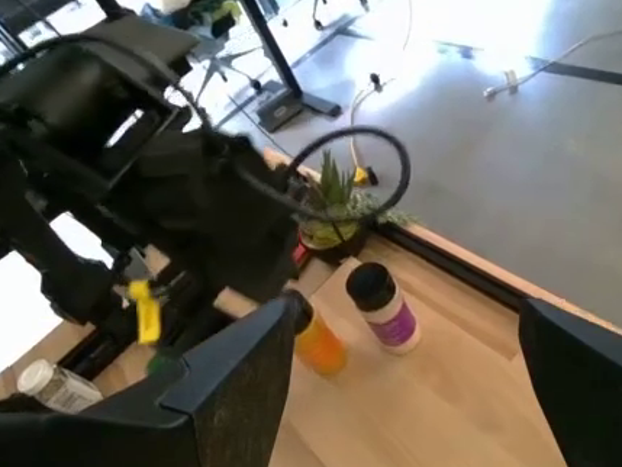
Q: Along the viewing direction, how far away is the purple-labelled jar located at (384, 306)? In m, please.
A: around 0.45 m
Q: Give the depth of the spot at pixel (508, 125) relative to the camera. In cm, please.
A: around 189 cm
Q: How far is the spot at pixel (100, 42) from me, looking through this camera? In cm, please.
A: around 34 cm
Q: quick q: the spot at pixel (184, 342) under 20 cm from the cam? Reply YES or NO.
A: NO
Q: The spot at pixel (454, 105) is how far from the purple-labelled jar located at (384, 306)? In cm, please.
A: around 191 cm
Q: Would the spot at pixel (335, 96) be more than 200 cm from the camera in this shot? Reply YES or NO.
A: YES
